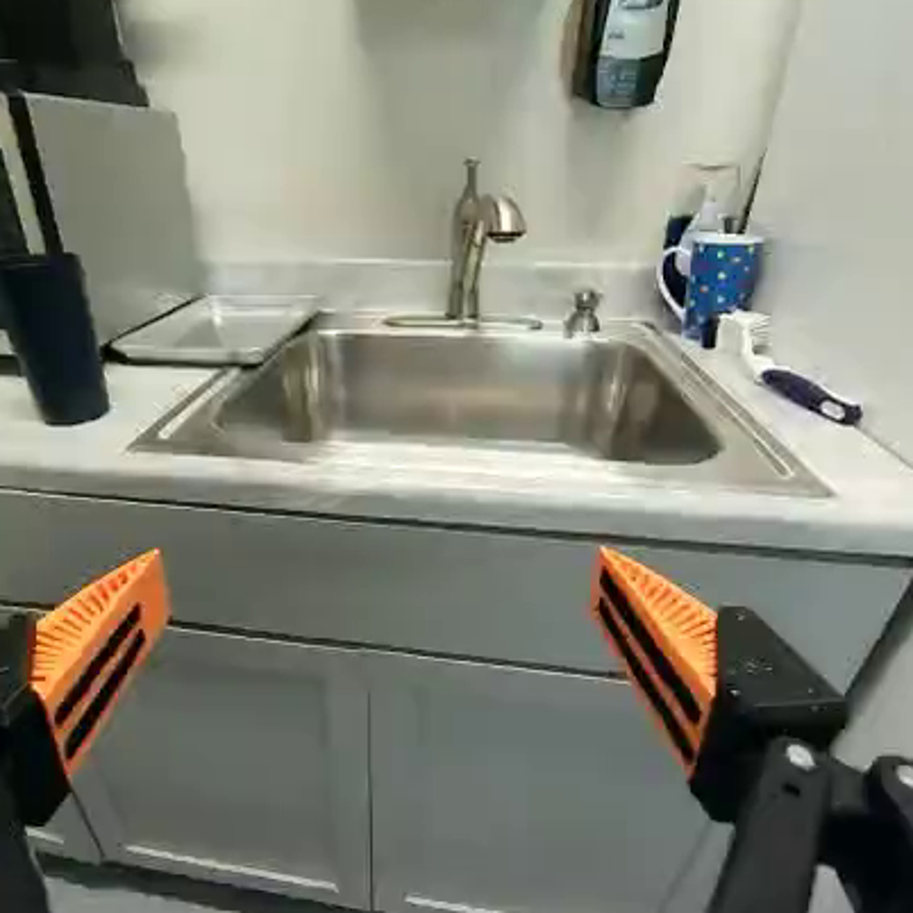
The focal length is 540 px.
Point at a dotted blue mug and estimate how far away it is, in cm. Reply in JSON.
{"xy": [721, 266], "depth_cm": 75.0}
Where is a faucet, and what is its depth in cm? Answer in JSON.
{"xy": [498, 216], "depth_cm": 64.9}
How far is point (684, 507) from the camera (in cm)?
44.1
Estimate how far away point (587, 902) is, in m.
0.70
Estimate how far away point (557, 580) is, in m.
0.48
